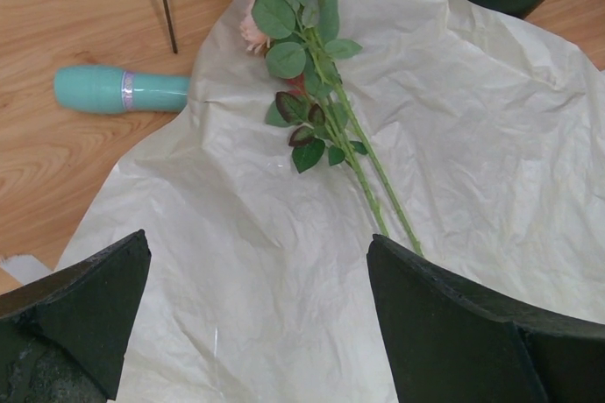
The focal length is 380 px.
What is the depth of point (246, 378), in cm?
32.7
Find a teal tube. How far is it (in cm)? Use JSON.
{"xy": [96, 88], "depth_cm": 33.5}
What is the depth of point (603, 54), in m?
0.41
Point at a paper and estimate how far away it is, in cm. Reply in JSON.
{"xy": [491, 109], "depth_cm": 38.7}
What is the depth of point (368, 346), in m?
0.35
